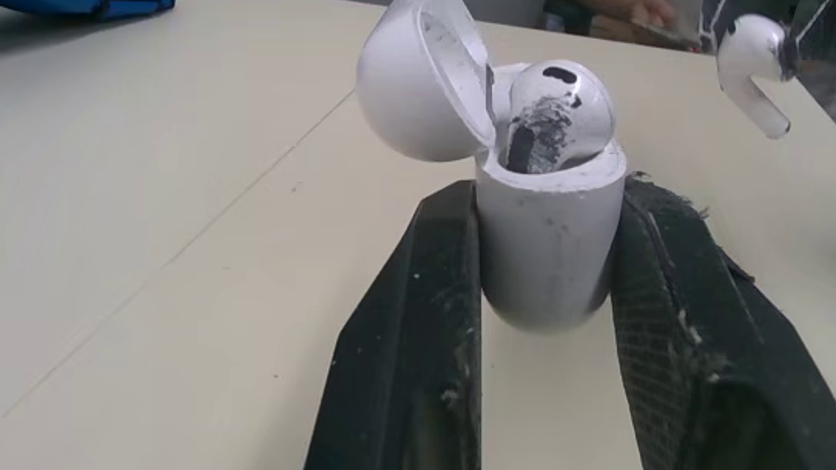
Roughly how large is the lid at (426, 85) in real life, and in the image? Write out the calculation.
Actual size: about 2.2 cm
Edges: (395, 0), (453, 159)
Size in the image = sqrt((453 - 395)^2 + (159 - 0)^2) = 169 px
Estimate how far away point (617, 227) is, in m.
0.081
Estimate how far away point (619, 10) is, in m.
0.951
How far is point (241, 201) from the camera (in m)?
0.300
